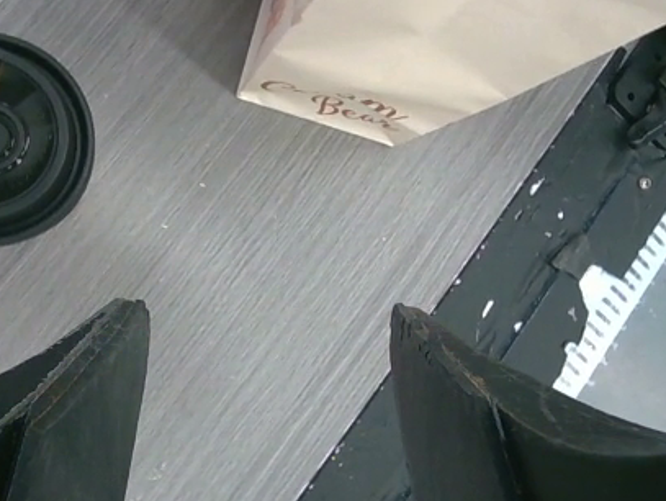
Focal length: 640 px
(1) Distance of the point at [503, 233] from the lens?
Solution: The camera is 461 millimeters from the point at [503, 233].
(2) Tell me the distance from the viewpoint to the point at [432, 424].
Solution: 112 millimeters from the camera.
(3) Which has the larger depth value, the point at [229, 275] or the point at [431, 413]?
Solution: The point at [229, 275] is deeper.
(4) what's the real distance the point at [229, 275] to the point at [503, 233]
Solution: The distance is about 195 millimeters.
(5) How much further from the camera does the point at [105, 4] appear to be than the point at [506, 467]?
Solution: The point at [105, 4] sits 296 millimeters further back.
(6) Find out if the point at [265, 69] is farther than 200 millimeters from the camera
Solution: Yes.
